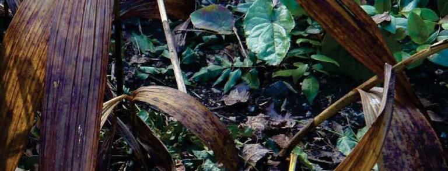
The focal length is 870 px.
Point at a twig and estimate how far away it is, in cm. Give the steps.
Position in the image: (240, 43)
Edge pixels: (233, 27), (247, 58)
Span in the image = √((247 − 233)² + (58 − 27)²) = 34 px
Real span ≈ 5.3 cm
Depth = focal length × real span / span in the image = 870 × 5.3 / 34 = 135.6 cm
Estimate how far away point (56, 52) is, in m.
0.792
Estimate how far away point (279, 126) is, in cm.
119.3
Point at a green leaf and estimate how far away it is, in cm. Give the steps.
Position in the image: (214, 19)
Edge pixels: (190, 15), (234, 23)
Span in the image = √((234 − 190)² + (23 − 15)²) = 45 px
Real span ≈ 6.9 cm
Depth = focal length × real span / span in the image = 870 × 6.9 / 45 = 133.4 cm
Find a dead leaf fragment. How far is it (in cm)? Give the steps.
Position in the image: (254, 152)
Edge pixels: (242, 154), (269, 150)
Span in the image = √((269 − 242)² + (154 − 150)²) = 27 px
Real span ≈ 3.6 cm
Depth = focal length × real span / span in the image = 870 × 3.6 / 27 = 116.0 cm
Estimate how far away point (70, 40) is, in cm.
79.6
